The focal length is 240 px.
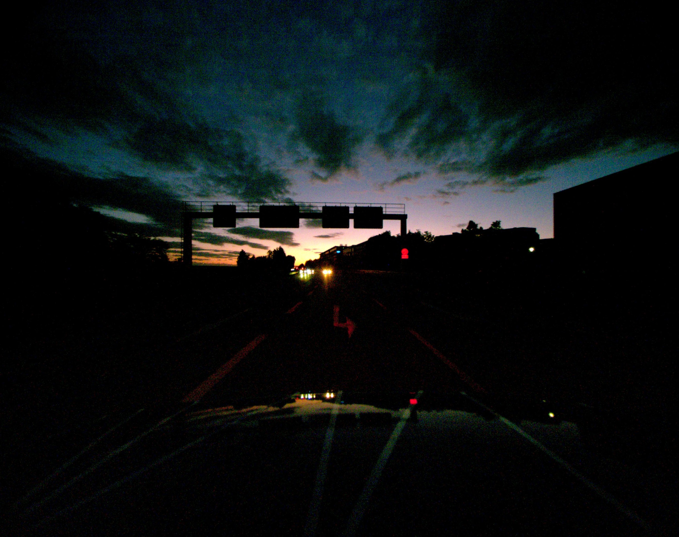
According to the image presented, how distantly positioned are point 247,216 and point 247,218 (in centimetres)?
48

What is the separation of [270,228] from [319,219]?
506 cm

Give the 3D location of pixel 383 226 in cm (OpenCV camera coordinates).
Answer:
(443, -461, 2482)

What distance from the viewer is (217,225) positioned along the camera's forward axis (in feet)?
78.5

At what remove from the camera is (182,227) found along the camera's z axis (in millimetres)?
23037

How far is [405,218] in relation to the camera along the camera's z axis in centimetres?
2380

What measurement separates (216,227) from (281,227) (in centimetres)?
649

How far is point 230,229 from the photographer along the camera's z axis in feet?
78.4

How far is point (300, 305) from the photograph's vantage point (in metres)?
11.3

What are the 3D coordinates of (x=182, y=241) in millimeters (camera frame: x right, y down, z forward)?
(-15138, -2825, 22812)

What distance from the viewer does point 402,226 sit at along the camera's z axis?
23.9 meters

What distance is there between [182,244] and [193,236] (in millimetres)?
1474

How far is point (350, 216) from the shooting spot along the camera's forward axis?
23930mm

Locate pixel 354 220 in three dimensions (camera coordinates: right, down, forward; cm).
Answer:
(138, -519, 2443)

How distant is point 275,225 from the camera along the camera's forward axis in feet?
79.4

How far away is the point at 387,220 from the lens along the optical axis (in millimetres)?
24288
